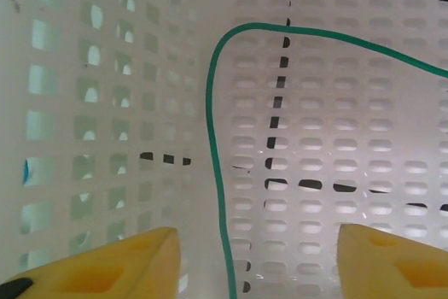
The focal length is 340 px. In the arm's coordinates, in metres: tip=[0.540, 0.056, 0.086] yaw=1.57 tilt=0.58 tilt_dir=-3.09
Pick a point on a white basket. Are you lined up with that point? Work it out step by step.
White basket: at (387, 167)
Going straight down, the gripper lands at: (262, 210)
Gap right in the image ≈ 0.059 m
Gap up in the image ≈ 0.018 m
Image right, in the arm's axes = (cos(yaw), sin(yaw)) = (cos(1.57), sin(1.57)) = (0.001, 1.000)
Image up, in the arm's axes = (-sin(yaw), cos(yaw)) = (-1.000, 0.001)
Move = gap right * image right + gap up * image up = 0.059 * (0.001, 1.000) + 0.018 * (-1.000, 0.001) = (-0.018, 0.059) m
New position = tip + move = (0.540, 0.056) + (-0.018, 0.059) = (0.522, 0.115) m
Length of the move = sqrt((-0.018)^2 + 0.059^2) = 0.062 m
Lined up (within 0.02 m)? 0.062 >= 0.02, so no
